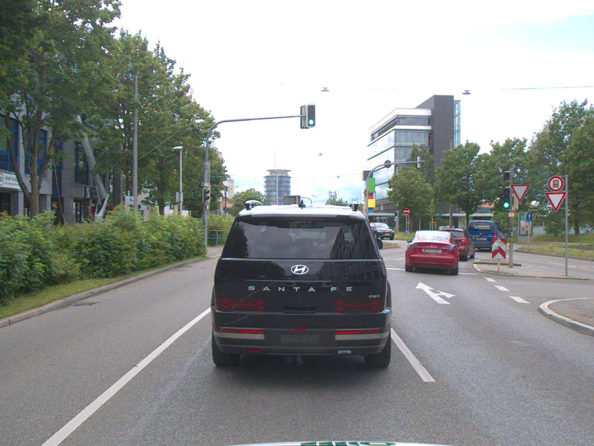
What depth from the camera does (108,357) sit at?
715 centimetres

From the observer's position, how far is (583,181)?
42634mm

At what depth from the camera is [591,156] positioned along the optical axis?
43031mm

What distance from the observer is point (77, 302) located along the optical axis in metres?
12.8

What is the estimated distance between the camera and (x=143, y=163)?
4355 centimetres

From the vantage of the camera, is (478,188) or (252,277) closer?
(252,277)

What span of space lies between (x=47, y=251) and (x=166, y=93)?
35.6 m

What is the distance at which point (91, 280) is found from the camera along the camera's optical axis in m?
15.1

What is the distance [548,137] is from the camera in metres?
58.5

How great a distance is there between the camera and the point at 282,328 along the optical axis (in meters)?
5.38

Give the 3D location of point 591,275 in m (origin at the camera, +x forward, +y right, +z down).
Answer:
(22.99, 11.45, 1.97)

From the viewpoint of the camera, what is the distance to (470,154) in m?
63.2

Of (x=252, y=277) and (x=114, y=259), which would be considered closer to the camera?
(x=252, y=277)

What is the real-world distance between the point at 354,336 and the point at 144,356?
2963 mm

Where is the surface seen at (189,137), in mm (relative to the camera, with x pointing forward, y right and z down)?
(49663, -8880, -6713)

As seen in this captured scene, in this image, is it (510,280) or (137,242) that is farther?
(510,280)

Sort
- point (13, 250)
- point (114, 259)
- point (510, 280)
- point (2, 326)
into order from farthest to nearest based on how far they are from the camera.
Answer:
point (510, 280)
point (114, 259)
point (13, 250)
point (2, 326)

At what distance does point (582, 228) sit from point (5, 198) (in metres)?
54.8

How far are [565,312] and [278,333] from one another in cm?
684

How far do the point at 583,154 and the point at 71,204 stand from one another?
36051mm

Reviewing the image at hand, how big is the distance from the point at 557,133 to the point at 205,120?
1385 inches

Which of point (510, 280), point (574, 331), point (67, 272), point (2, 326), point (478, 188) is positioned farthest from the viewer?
point (478, 188)

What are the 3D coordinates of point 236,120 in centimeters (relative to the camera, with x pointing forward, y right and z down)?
(2719, -273, -443)
